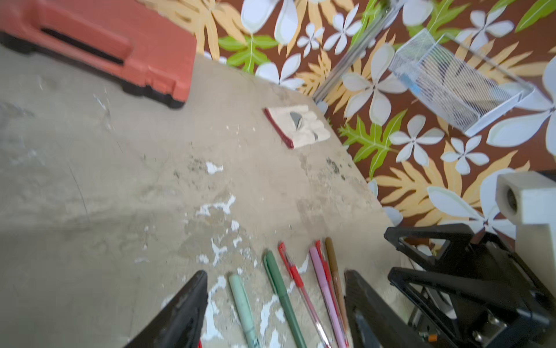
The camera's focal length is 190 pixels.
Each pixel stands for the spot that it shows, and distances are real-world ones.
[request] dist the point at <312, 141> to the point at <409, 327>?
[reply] 53.2 cm
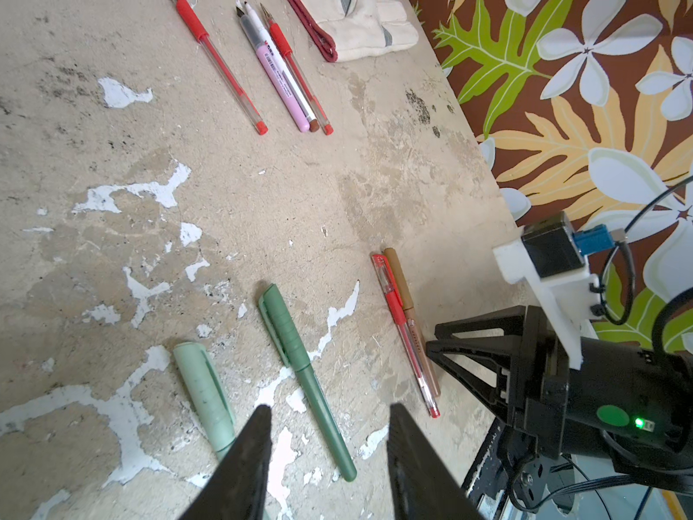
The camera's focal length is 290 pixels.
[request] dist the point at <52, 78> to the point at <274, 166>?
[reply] 14.2 cm
